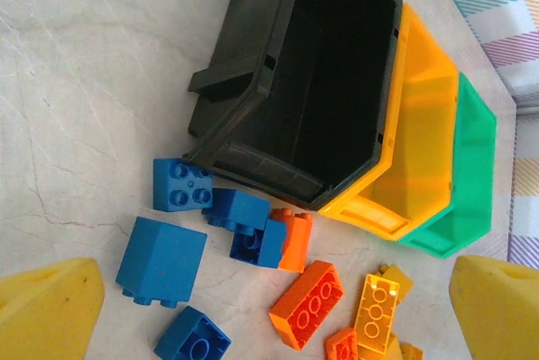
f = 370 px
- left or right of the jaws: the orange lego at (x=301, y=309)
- Right.
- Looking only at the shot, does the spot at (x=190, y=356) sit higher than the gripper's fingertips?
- No.
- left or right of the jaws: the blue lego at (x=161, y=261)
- Left.
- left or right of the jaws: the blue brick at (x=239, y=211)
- Left.
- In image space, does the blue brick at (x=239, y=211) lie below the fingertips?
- No.
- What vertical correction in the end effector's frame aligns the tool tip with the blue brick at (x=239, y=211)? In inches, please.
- Down 2.8 inches.
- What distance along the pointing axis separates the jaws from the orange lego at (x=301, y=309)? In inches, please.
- 5.1 inches.
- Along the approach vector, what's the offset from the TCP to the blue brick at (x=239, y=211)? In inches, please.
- 4.7 inches.
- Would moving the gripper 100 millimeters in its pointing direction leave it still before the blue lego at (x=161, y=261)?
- No.
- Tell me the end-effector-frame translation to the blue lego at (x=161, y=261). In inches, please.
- Left 2.4 inches; down 2.8 inches; forward 3.0 inches.
